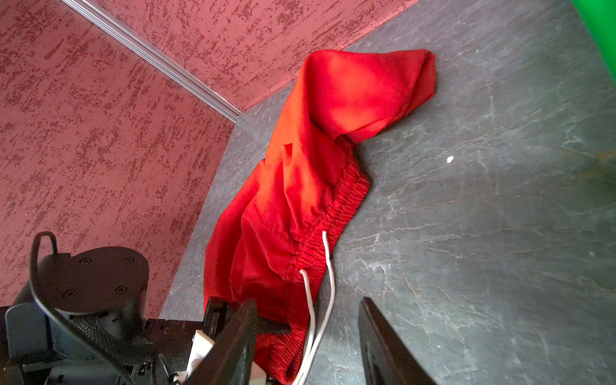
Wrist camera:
The left/right displacement of the white drawstring seen at (311,350) relative to the tool tip is 0.4 inches to the right.
Only counting the approach direction, the red cloth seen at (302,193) is forward of the fingertip plane by 5.7 inches.
Measured along the approach axis, the fingertips are short of the white drawstring seen at (311,350) by 3.1 inches.
